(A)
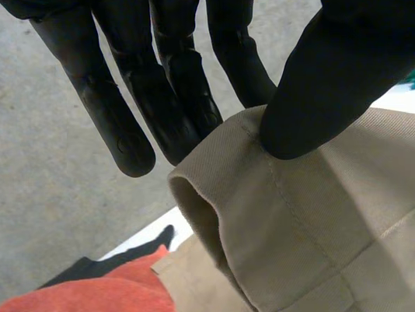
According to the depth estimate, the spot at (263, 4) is 32.0 in from the camera.
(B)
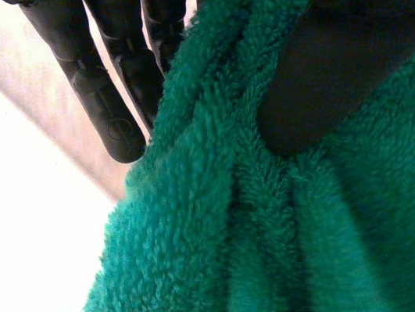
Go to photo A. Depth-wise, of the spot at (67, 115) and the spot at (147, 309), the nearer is the spot at (147, 309).
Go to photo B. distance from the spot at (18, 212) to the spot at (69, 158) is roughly 5.3 in
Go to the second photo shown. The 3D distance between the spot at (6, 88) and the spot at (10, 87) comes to 0.4 in.
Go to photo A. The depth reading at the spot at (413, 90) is 24.0 in.
